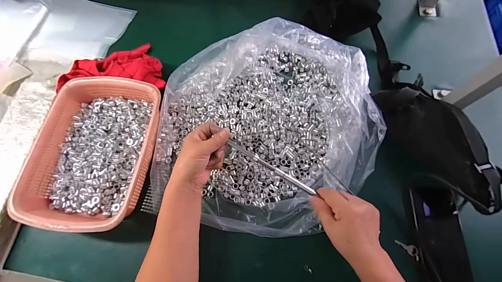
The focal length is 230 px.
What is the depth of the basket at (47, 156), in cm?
46.1
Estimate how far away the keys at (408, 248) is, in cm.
40.8
